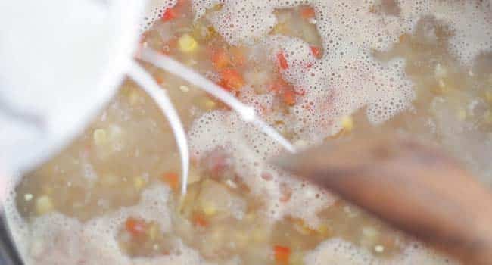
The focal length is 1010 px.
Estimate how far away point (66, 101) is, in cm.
29.4
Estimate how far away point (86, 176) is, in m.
0.42
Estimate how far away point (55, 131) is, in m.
0.29
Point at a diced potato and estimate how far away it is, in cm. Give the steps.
Pixel: (219, 199)
Edge pixels: (200, 192), (245, 209)
Size in pixels = √((245 − 200)² + (209 − 192)²) = 48 px
True size ≈ 2.0 cm
Depth = focal length × true size / size in pixels = 1010 × 2.0 / 48 = 42.1 cm
